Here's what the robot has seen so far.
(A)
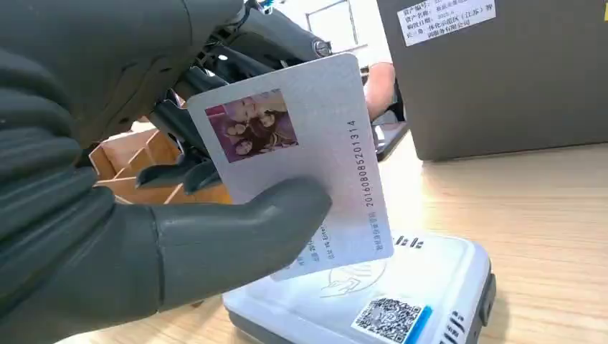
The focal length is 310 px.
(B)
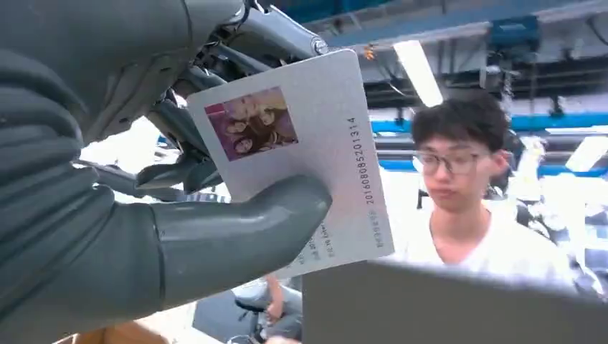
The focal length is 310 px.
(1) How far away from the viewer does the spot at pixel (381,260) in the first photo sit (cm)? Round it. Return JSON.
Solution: {"value_cm": 16}
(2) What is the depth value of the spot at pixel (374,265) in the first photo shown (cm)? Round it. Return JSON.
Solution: {"value_cm": 16}
